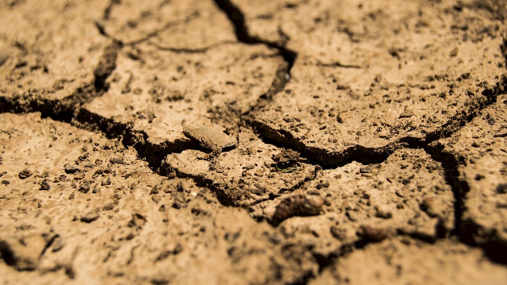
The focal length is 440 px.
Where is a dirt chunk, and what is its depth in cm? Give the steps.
Position in the image: (209, 137)
Edges: (183, 127), (235, 147)
Span in pixels = sqrt((235 - 183)**2 + (147 - 127)**2) = 56 px
Real span ~ 2.5 cm
Depth = focal length * real span / span in pixels = 440 * 2.5 / 56 = 19.6 cm
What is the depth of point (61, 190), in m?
0.183
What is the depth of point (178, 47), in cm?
25.4
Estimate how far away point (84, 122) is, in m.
0.213
